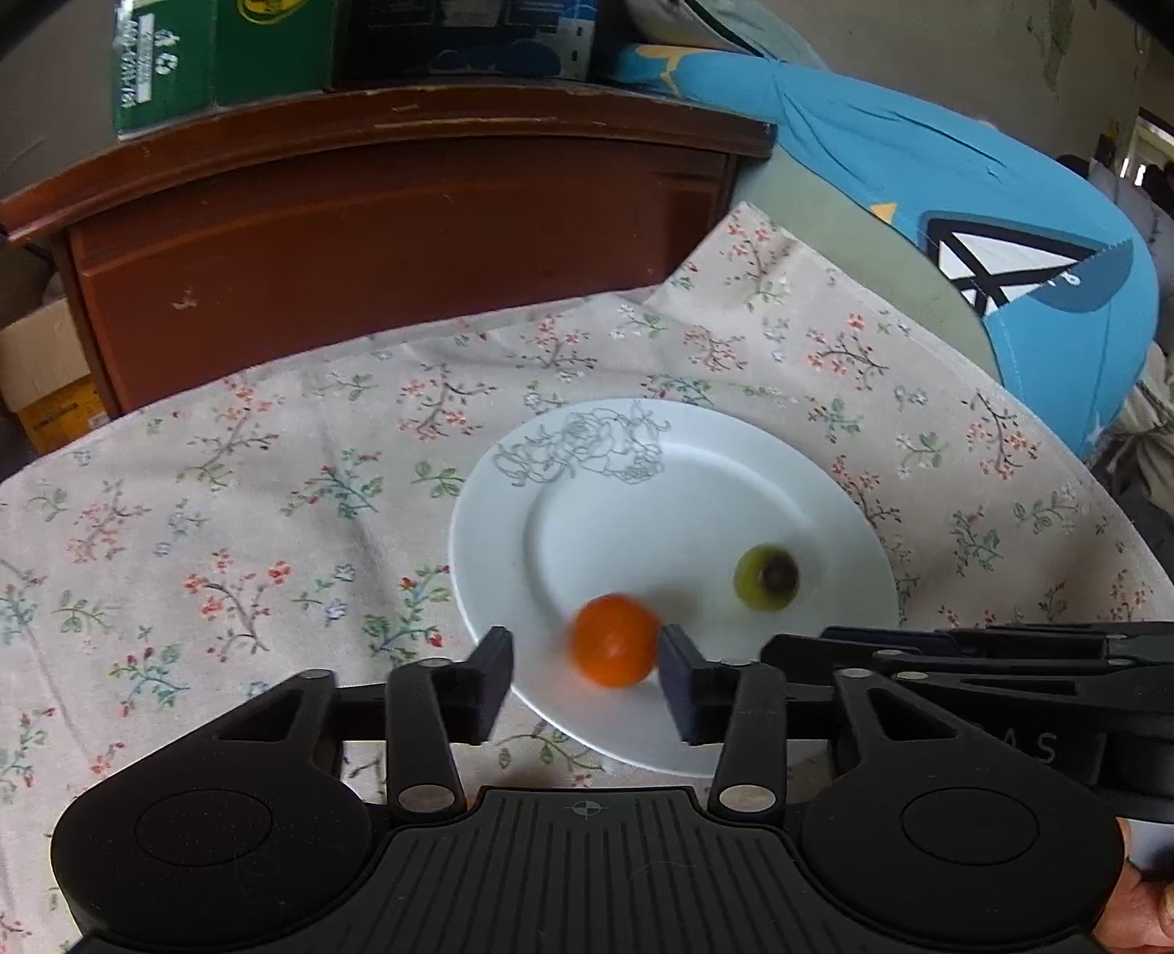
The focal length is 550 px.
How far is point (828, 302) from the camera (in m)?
0.324
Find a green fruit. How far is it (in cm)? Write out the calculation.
Pixel: (765, 577)
Opposite edges: (766, 544), (766, 610)
Size in the image = 610 - 544 = 66 px
True size ≈ 2.7 cm
Depth = focal length * true size / size in the image = 550 * 2.7 / 66 = 22.5 cm
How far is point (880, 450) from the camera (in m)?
0.322
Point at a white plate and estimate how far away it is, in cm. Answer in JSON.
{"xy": [682, 470], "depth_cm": 28.2}
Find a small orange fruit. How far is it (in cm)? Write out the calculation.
Pixel: (614, 641)
Opposite edges: (607, 688), (618, 594)
Size in the image = sqrt((618 - 607)^2 + (688 - 594)^2) = 95 px
True size ≈ 3.4 cm
Depth = focal length * true size / size in the image = 550 * 3.4 / 95 = 19.7 cm
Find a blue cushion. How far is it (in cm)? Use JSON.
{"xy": [954, 191], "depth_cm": 23.1}
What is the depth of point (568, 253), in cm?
34.3
